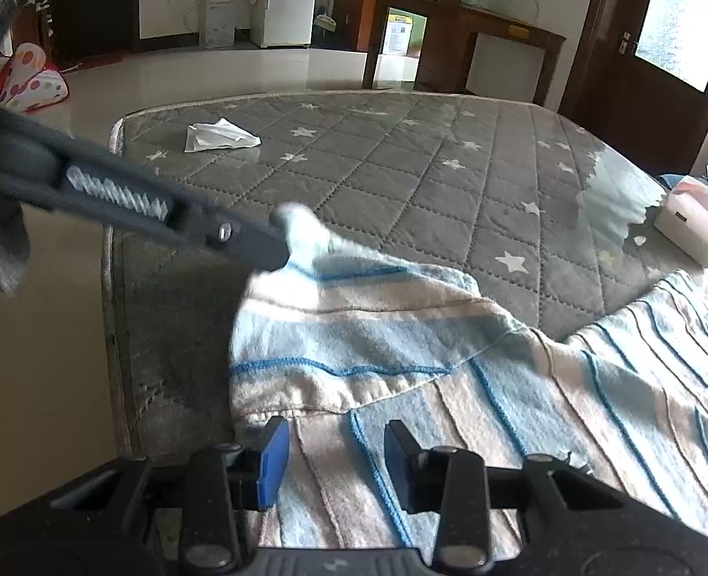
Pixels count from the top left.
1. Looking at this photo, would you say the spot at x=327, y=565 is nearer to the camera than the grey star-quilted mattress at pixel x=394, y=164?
Yes
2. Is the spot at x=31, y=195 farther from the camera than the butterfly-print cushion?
Not in view
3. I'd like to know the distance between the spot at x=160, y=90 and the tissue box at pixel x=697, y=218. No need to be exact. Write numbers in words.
Two thousand nine hundred seventy-nine millimetres
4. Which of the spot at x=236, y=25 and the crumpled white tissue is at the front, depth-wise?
The crumpled white tissue
